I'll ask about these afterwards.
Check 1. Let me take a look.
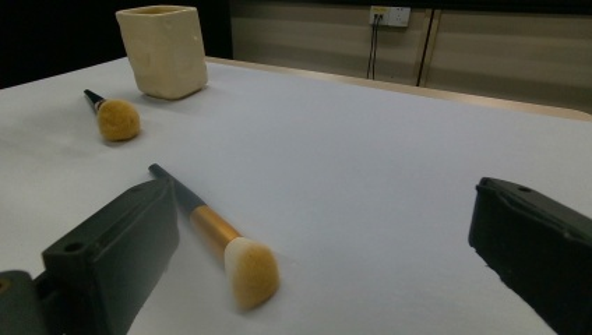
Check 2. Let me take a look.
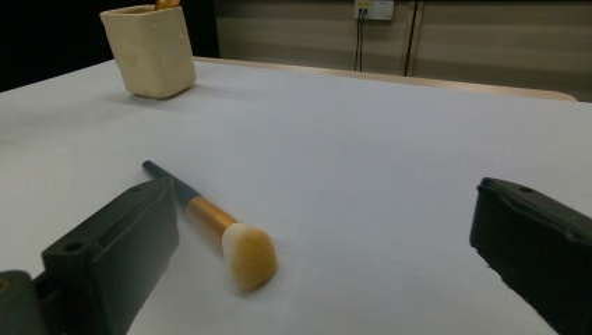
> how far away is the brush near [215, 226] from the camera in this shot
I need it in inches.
7.3 inches
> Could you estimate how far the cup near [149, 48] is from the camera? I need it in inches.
14.7 inches
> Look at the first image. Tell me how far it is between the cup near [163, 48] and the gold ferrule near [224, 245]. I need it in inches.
11.8 inches
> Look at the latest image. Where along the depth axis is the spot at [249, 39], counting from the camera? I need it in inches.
64.7 inches
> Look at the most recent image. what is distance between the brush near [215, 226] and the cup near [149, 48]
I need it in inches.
11.5 inches
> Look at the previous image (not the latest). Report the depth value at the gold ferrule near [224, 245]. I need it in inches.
7.0 inches
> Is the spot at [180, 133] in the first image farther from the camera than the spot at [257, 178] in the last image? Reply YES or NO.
YES
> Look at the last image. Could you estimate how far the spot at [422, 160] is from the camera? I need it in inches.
10.4 inches
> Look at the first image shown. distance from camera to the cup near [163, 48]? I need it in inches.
14.6 inches
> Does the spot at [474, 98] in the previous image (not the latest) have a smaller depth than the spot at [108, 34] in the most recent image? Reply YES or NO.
NO
